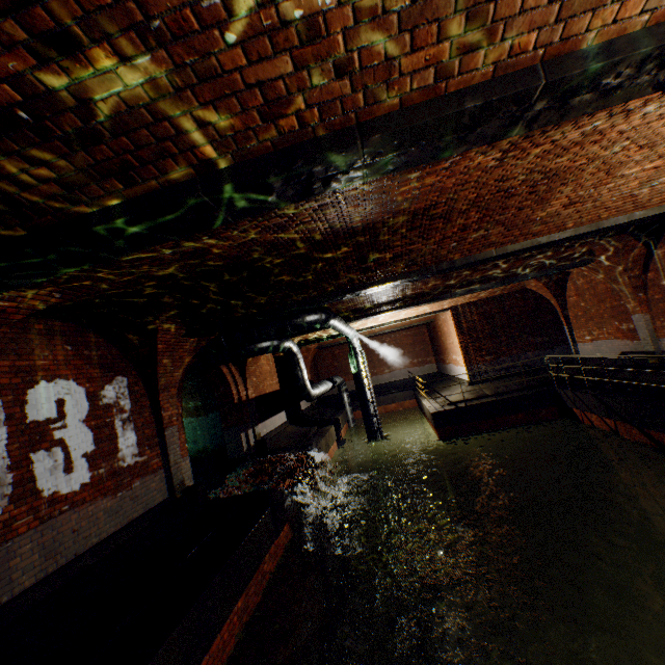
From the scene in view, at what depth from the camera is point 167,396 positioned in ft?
26.9

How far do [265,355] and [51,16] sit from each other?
49.5 feet

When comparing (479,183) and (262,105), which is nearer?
(262,105)

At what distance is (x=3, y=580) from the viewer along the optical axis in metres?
4.50

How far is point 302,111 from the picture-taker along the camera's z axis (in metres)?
2.23

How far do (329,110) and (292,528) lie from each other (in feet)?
30.7

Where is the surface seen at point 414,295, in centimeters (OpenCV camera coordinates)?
(282, -127, 1149)

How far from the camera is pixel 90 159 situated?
7.47 ft

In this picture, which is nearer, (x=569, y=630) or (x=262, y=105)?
(x=262, y=105)

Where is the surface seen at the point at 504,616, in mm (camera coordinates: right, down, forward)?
(5014, 8286, 9695)

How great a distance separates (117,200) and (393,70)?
7.32ft

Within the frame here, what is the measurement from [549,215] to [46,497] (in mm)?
9795

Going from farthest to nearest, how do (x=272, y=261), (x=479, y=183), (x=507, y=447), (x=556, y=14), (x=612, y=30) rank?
(x=507, y=447), (x=272, y=261), (x=479, y=183), (x=612, y=30), (x=556, y=14)

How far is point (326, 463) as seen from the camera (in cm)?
1385

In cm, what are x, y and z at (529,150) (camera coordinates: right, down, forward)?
(224, -208, 379)

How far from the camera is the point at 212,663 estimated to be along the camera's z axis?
4.79 m

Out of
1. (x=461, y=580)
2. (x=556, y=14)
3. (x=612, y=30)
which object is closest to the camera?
(x=556, y=14)

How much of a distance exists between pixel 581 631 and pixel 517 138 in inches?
472

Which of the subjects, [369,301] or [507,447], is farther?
[507,447]

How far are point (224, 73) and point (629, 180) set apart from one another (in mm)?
6682

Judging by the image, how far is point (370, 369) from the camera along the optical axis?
88.2 ft

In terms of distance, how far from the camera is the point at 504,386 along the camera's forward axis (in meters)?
15.3

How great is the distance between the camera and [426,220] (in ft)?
17.8
